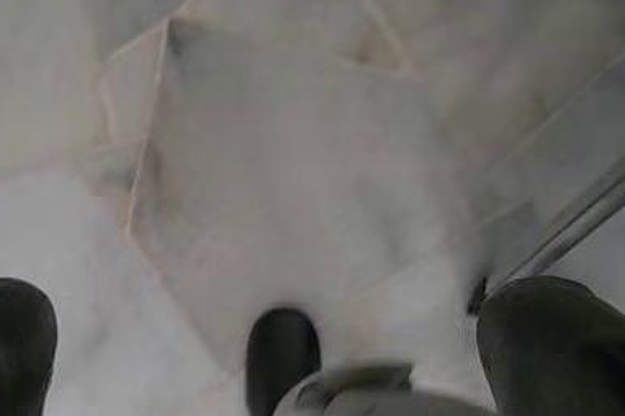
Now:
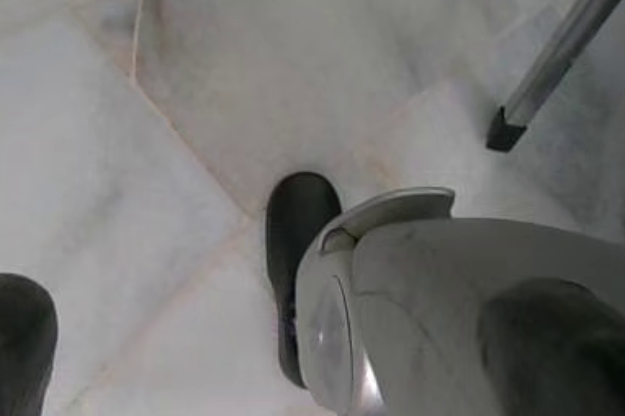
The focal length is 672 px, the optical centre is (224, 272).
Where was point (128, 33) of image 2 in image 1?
[126, 187]
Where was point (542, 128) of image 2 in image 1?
hidden
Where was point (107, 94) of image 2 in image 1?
[101, 242]
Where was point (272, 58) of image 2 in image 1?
[263, 223]
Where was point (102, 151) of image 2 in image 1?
[91, 296]
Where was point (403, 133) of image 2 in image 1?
[381, 305]
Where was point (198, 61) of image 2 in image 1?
[192, 220]
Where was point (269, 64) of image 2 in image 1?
[259, 229]
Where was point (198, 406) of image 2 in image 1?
out of view
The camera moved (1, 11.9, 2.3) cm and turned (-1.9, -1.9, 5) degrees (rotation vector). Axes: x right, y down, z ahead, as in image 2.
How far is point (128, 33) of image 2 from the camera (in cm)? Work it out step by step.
Same point in image 1: (126, 187)
Lens distortion: small
With the camera's turn undone = (126, 187) rotated by (1.9, 1.9, -5) degrees = (140, 173)
Disparity in y = 173 - 33 = 140 px
Pixels from centre = 173 - 272 = -99 px
Depth = (focal length * move down - pixels from centre * move ahead) / disparity = (672 * 11.9 - (-99) * 2.3) / 140 = (7996.8 - (-227.7)) / 140 = 8224.5 / 140 = 58.7 cm
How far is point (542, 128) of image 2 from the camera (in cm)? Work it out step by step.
Same point in image 1: hidden, so can't triangulate
Estimated depth: about 58.9 cm
